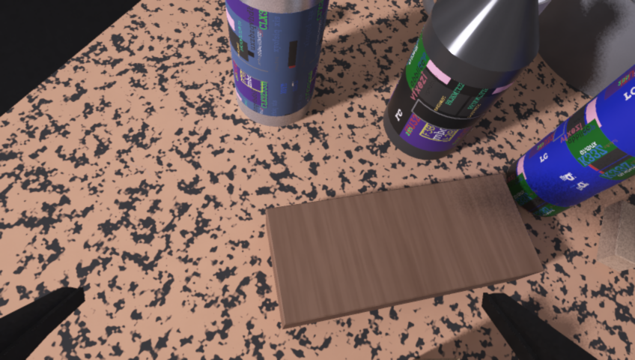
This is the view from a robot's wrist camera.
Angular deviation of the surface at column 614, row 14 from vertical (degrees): 1
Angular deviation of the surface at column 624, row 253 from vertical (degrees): 89
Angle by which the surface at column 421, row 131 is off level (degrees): 90
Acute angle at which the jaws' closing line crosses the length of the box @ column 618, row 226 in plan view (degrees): 64
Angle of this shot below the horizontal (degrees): 64
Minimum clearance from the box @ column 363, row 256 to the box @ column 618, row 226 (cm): 7.2
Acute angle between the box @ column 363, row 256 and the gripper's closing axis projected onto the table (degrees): 13
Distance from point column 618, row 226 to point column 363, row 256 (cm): 20.7
